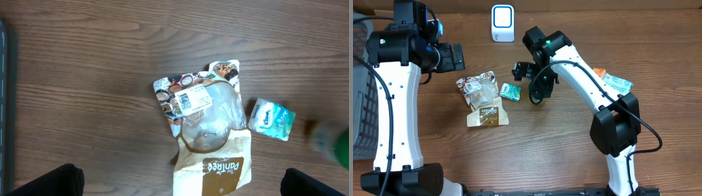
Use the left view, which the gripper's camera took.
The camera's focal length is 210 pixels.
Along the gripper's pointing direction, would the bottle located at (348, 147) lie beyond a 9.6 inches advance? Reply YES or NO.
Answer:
NO
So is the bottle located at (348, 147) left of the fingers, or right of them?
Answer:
Confirmed: right.
